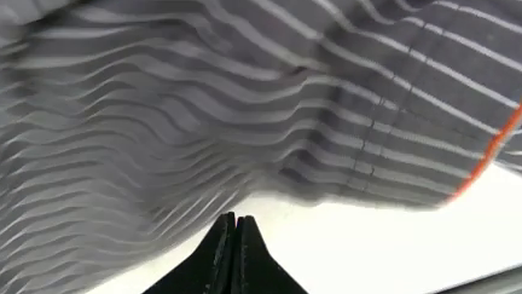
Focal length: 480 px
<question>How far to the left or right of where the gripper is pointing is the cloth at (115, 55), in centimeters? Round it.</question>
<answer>Roughly 3 cm left.</answer>
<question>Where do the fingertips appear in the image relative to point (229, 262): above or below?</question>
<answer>The fingertips appear above point (229, 262) in the image.</answer>
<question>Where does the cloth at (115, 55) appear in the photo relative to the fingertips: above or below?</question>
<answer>In the photo, the cloth at (115, 55) is above the fingertips.</answer>
